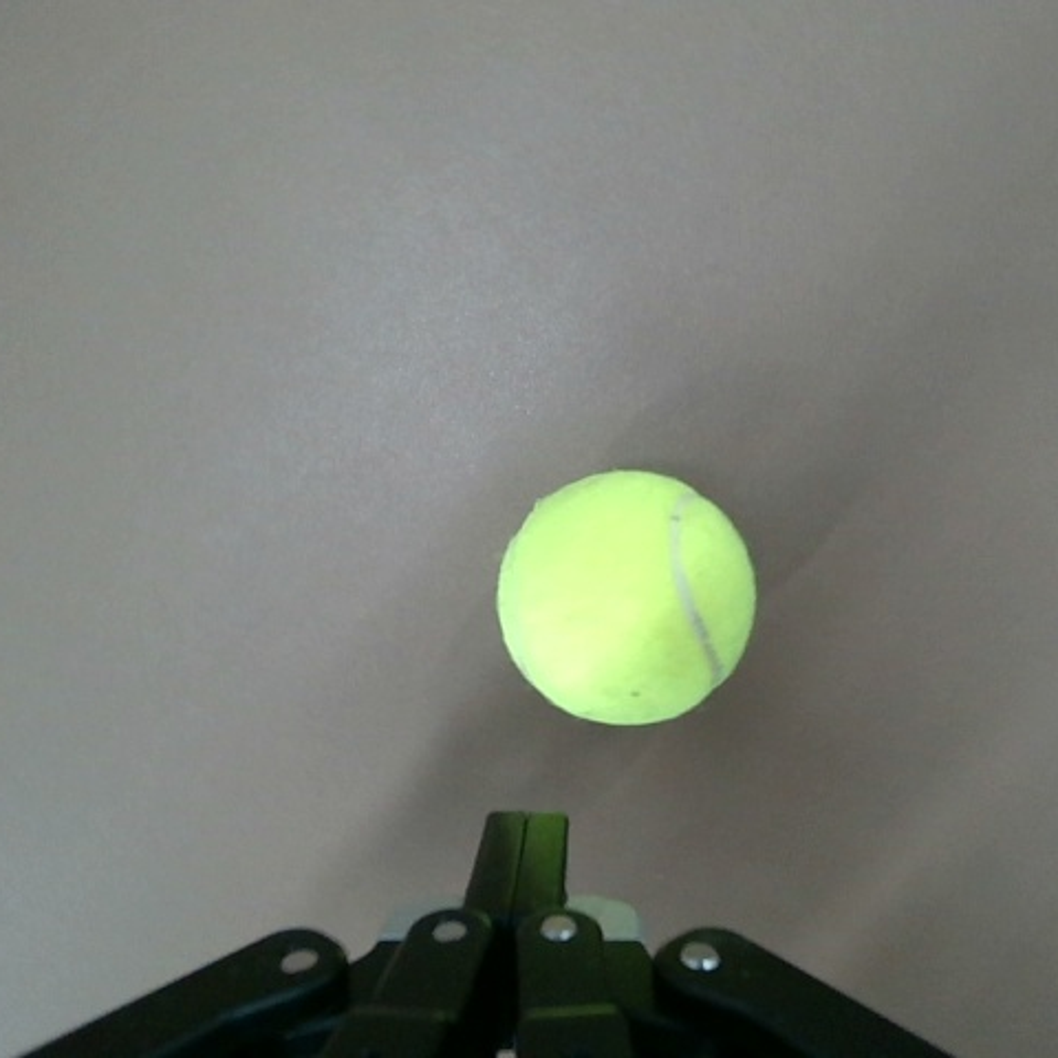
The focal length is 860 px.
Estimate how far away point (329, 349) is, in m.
0.24
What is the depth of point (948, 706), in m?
0.26
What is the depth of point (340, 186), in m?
0.24
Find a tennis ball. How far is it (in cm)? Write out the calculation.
Position in the image: (627, 589)
Edges: (522, 527), (731, 671)
Size in pixels = sqrt((731 - 522)^2 + (671 - 527)^2) = 254 px
True size: about 6.3 cm
Distance = focal length * true size / size in pixels = 860 * 6.3 / 254 = 21.3 cm
